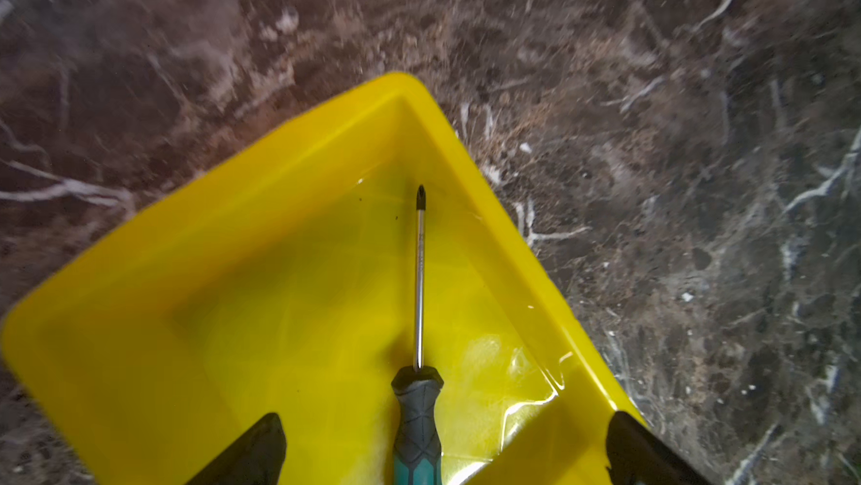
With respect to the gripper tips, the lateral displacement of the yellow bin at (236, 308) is 11cm left.
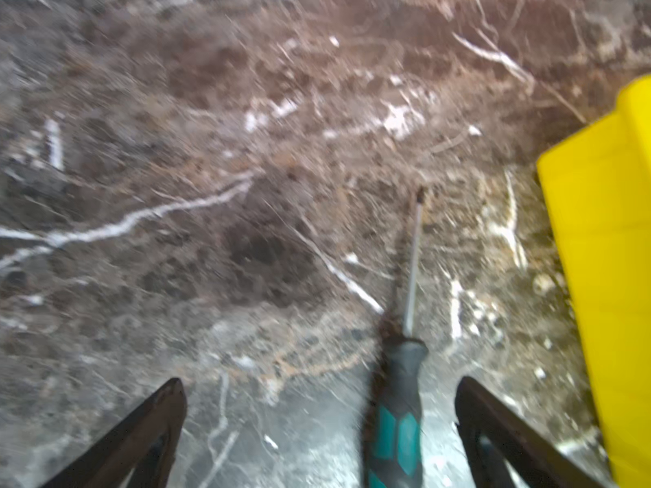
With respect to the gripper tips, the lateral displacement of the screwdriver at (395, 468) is 4cm right.
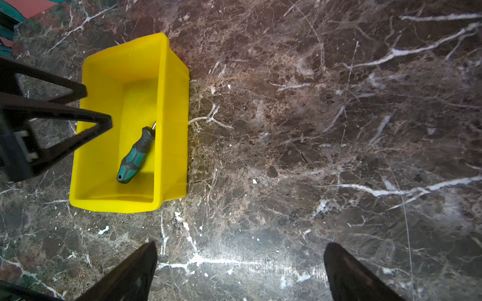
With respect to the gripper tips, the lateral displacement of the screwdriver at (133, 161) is 18cm left.
